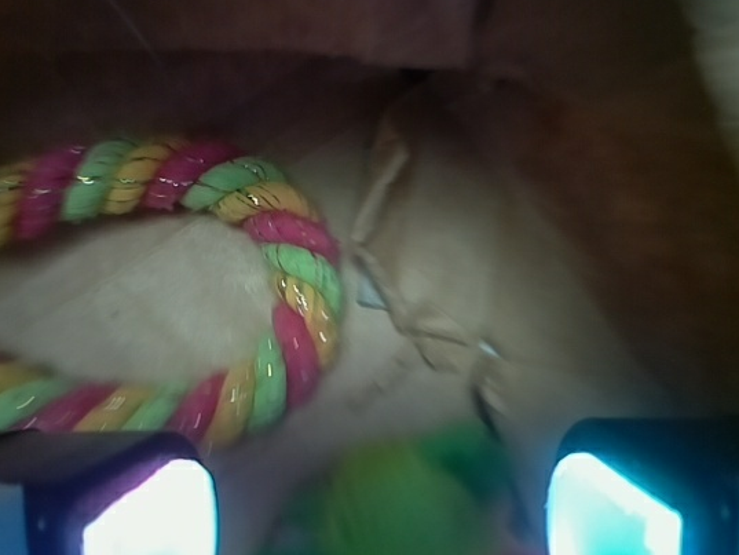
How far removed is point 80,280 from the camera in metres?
0.12

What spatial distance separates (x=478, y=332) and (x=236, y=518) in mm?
84

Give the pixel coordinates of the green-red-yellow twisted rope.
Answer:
[311, 299]

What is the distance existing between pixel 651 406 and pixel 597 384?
0.02 m

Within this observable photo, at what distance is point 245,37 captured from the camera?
0.282 feet

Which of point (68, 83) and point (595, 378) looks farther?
point (595, 378)

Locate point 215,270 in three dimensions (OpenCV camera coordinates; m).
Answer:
(-0.042, -0.002, 0.122)

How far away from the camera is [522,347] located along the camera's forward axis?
133mm

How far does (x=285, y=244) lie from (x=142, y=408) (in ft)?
0.17

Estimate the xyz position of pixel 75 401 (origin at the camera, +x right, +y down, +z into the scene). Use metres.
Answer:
(-0.070, 0.029, 0.103)

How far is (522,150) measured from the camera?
0.448 ft

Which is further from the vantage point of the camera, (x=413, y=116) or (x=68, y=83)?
(x=413, y=116)

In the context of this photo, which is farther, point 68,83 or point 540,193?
point 540,193

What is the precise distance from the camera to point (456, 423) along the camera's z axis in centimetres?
12.7

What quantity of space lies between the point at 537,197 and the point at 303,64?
81mm

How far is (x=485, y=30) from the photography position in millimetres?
75

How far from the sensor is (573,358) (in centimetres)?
13.4

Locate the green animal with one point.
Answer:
[391, 535]

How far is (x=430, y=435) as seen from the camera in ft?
0.41
